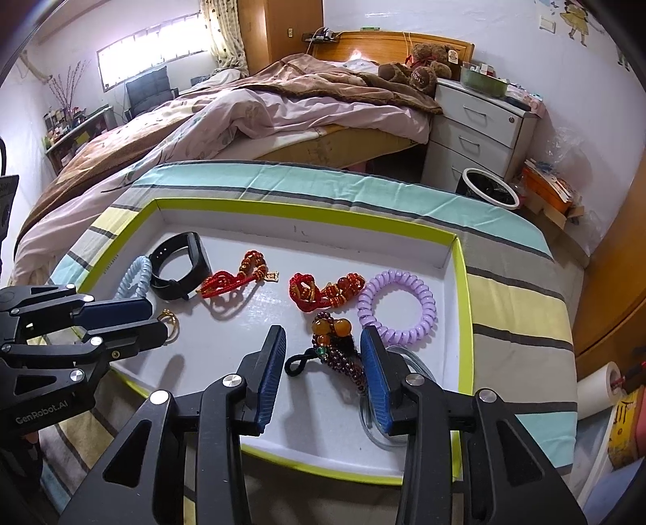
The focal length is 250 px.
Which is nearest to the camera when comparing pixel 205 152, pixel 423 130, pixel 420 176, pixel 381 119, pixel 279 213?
pixel 279 213

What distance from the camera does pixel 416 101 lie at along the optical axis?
78.7 centimetres

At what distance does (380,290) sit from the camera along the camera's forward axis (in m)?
0.162

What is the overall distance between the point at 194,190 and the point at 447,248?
0.913 ft

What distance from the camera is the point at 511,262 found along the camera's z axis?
17.4cm

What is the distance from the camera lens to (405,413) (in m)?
0.067

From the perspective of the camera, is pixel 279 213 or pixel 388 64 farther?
pixel 388 64

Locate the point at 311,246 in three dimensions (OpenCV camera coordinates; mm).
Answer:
(-8, -19, 190)

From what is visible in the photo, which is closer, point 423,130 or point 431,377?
point 431,377

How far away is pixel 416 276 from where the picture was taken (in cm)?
16.0

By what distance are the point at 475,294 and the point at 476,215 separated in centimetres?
10.0

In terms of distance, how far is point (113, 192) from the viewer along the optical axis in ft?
1.359

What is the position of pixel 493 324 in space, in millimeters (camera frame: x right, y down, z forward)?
(121, 38, 141)

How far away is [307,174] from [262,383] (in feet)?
0.757

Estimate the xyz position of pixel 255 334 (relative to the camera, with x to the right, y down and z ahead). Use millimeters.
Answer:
(-40, 39, 146)

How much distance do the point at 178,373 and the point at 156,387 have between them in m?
0.020

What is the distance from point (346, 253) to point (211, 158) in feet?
1.943

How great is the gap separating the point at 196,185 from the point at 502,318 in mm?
345

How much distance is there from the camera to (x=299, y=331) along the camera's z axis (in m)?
0.147

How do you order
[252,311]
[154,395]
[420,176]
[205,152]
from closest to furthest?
[154,395] → [252,311] → [205,152] → [420,176]

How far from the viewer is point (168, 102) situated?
1233 mm

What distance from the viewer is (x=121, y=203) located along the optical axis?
0.889 ft

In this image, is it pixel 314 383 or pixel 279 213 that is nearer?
pixel 314 383
